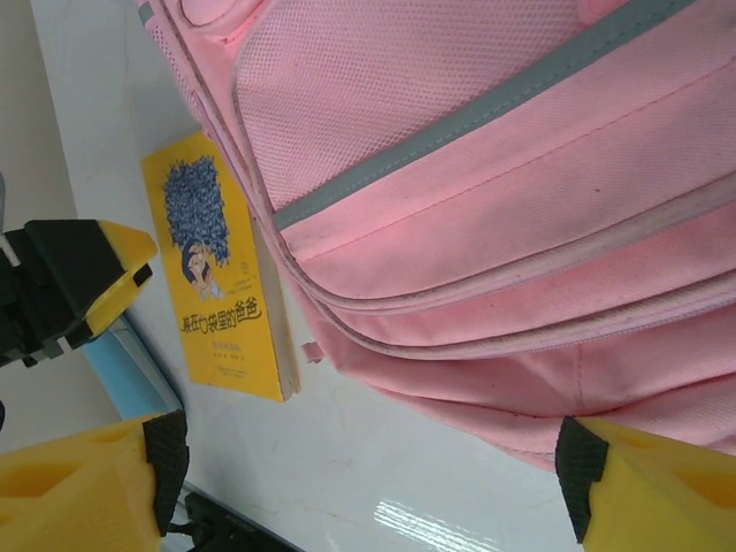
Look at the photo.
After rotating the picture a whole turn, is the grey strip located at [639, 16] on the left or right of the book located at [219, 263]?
right
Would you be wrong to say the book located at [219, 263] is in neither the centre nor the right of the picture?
no
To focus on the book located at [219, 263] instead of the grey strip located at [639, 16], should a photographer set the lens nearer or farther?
farther
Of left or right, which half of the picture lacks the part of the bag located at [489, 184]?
left
